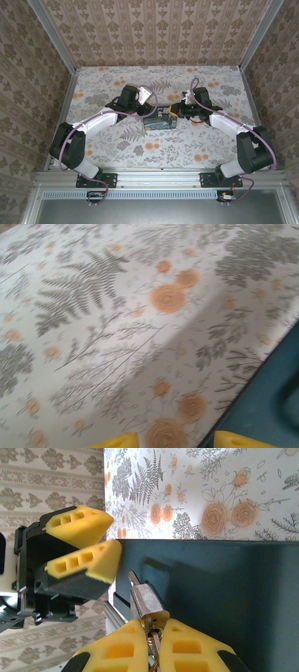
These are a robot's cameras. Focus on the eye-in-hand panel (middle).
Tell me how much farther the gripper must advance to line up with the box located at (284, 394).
Still 0.027 meters.
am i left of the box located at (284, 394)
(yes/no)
yes
